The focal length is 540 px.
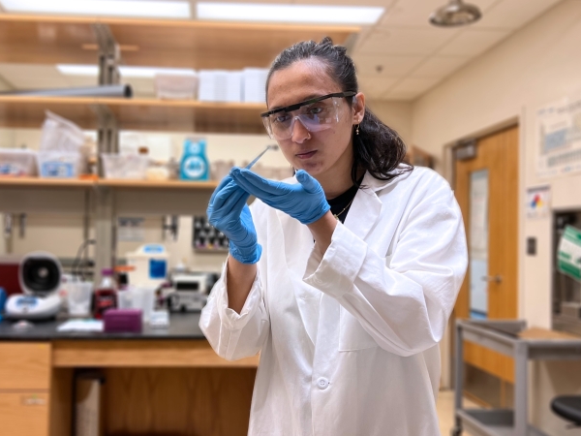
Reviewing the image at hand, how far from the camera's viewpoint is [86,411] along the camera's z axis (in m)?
2.20

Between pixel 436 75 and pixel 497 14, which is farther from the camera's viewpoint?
pixel 436 75

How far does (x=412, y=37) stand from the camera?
12.0ft

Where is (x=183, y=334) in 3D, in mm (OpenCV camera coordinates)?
(-401, 437, 2015)

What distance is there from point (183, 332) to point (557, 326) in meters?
2.13

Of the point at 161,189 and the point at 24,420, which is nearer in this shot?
the point at 24,420

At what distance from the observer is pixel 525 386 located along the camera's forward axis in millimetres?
2611

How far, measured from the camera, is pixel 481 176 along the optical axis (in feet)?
13.9

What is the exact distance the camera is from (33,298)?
2301 mm

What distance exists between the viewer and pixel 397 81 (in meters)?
4.71

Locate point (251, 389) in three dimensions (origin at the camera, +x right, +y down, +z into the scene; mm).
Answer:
(-171, 748, 2347)

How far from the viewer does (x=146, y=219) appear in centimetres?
483

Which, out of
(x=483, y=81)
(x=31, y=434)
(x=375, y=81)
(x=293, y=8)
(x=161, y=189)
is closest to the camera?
(x=31, y=434)

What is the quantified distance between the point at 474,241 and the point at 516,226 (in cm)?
71

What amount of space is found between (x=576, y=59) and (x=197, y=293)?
2341 millimetres

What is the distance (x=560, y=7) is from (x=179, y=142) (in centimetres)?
343

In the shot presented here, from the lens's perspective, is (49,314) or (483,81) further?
(483,81)

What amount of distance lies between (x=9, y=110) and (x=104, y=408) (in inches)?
60.4

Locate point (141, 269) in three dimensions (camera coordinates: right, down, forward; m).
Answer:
(-0.80, 0.28, 2.88)

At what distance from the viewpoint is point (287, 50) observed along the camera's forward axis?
3.12ft

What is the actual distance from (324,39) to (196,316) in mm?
1762

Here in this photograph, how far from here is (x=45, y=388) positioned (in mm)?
1950

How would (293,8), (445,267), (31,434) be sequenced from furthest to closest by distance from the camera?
(293,8) > (31,434) > (445,267)
